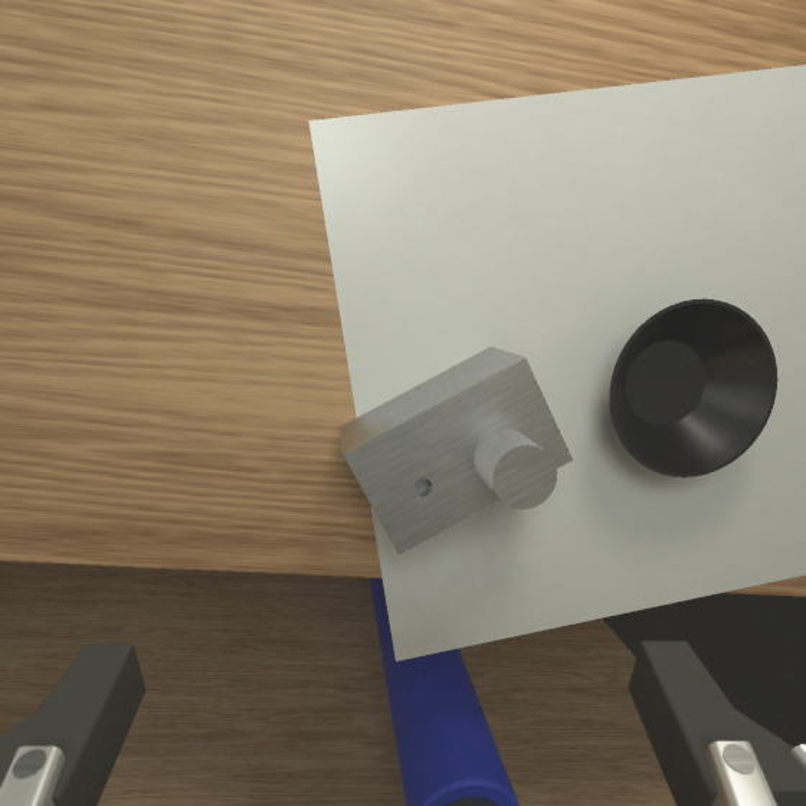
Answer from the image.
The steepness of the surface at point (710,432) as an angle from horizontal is 51°.
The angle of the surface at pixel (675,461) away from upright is 36°.
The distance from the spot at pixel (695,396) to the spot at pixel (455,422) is 8 inches.
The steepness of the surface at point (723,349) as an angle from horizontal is 50°.
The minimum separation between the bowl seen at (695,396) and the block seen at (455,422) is 2 inches.
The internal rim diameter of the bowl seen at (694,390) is 5 inches.
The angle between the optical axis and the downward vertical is 13°.
